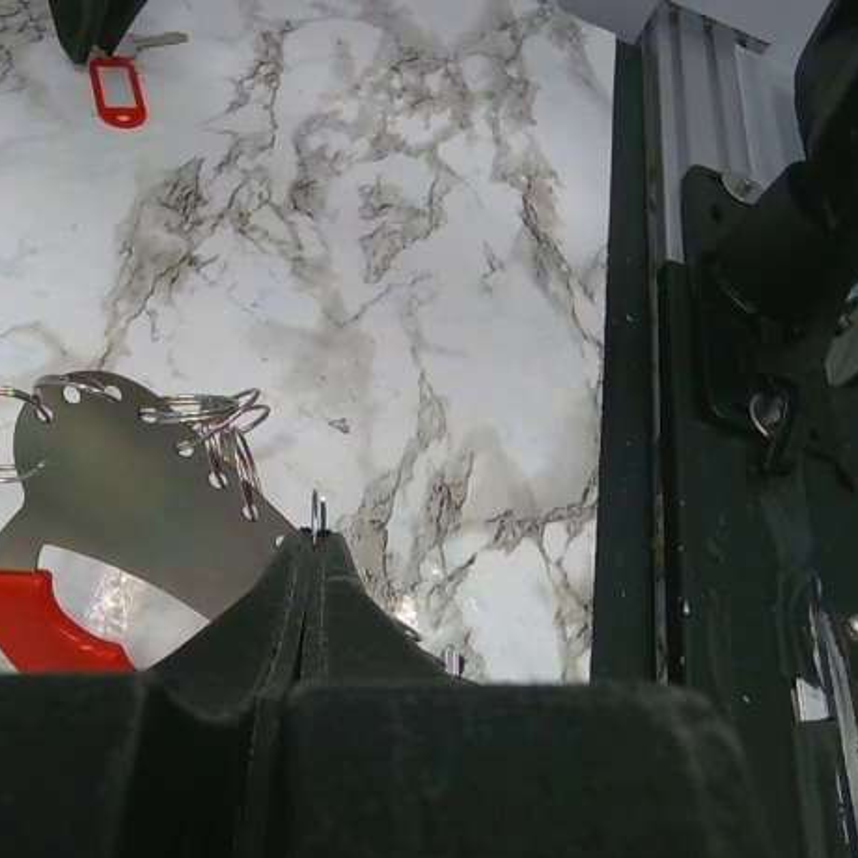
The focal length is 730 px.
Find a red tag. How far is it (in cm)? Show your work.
Location: (112, 75)
Opposite edges: (93, 96), (141, 87)
Apparent size = sqrt((141 - 93)^2 + (96 - 87)^2) = 49 px
Actual size: about 2.3 cm
Distance from the camera = focal length * actual size / apparent size = 730 * 2.3 / 49 = 34.3 cm
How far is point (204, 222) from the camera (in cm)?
31.6
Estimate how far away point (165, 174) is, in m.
0.33
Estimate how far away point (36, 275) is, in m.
0.28
